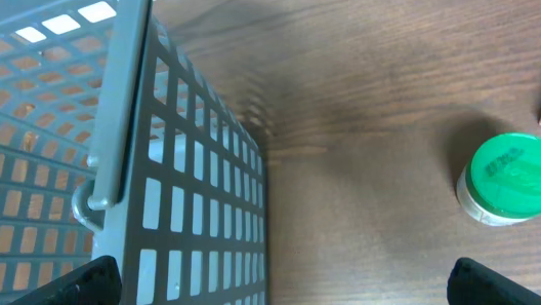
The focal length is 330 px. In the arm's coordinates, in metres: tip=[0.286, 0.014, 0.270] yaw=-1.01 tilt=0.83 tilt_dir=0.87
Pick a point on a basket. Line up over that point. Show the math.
Basket: at (99, 131)
Going straight down, the gripper lands at: (368, 270)
Offset right in the image: about -0.077 m
Offset up in the image: about 0.053 m
Image right, in the arm's axes = (cos(yaw), sin(yaw)) = (cos(-1.01), sin(-1.01)) = (0.532, -0.847)
Image up, in the arm's axes = (-sin(yaw), cos(yaw)) = (0.847, 0.532)
Move = offset right * image right + offset up * image up = -0.077 * (0.532, -0.847) + 0.053 * (0.847, 0.532) = (0.004, 0.093) m
Target = tip + move = (0.286, 0.014) + (0.004, 0.093) = (0.290, 0.107) m
Distance to move = sqrt(0.004^2 + 0.093^2) = 0.093 m
Lined up already (within 0.02 m)? 0.093 >= 0.02, so no
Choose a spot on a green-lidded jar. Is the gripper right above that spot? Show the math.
Green-lidded jar: at (513, 182)
Going straight down, the gripper lands at: (368, 270)
Offset right in the image: about 0.120 m
Offset up in the image: about 0.064 m
Image right, in the arm's axes = (cos(yaw), sin(yaw)) = (cos(-1.01), sin(-1.01)) = (0.532, -0.847)
Image up, in the arm's axes = (-sin(yaw), cos(yaw)) = (0.847, 0.532)
Move = offset right * image right + offset up * image up = 0.120 * (0.532, -0.847) + 0.064 * (0.847, 0.532) = (0.118, -0.068) m
Target = tip + move = (0.286, 0.014) + (0.118, -0.068) = (0.404, -0.054) m
Distance to move = sqrt(0.118^2 + (-0.068)^2) = 0.136 m
Lined up (within 0.02 m)? 0.136 >= 0.02, so no
